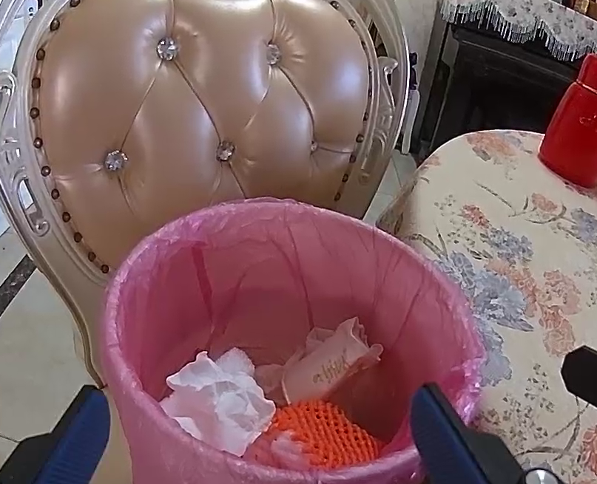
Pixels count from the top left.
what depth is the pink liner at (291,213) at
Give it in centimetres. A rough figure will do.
37
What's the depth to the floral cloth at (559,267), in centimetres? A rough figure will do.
46
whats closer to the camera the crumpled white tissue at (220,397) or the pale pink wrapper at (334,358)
crumpled white tissue
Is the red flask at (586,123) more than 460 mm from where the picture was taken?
yes
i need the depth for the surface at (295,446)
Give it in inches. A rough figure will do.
10
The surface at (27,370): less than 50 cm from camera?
no
